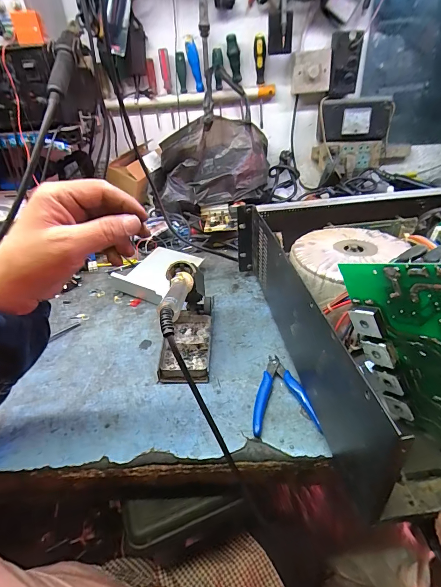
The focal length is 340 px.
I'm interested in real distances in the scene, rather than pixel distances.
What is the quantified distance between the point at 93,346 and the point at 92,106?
0.626 m

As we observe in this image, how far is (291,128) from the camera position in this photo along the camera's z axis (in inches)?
37.71

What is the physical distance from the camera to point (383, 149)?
3.110 ft

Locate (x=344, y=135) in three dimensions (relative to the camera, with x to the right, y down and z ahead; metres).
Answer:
(0.324, -0.413, 0.894)

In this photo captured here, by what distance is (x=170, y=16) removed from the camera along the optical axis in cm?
78.2

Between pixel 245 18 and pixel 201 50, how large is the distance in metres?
0.118

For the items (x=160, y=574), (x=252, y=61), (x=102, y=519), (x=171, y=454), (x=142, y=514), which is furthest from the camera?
(x=102, y=519)

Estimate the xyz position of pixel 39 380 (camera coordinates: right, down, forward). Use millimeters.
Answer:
(-258, 123, 487)

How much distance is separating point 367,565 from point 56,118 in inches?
44.51

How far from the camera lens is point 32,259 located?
11.20 inches

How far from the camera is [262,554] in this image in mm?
510

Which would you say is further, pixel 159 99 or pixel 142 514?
pixel 159 99

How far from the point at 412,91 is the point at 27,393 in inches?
42.74

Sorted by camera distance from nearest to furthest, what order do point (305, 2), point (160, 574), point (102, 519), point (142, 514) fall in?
point (142, 514), point (160, 574), point (305, 2), point (102, 519)

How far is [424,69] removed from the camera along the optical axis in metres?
0.851

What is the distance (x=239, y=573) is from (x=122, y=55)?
1005 millimetres

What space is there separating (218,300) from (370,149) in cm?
63.5

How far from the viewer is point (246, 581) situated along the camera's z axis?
48.6cm

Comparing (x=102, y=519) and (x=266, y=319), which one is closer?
(x=266, y=319)

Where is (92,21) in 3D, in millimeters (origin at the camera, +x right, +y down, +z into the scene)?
(-250, -530, 668)

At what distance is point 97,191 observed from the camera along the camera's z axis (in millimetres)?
308

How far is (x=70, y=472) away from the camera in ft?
1.236

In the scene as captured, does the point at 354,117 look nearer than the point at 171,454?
No
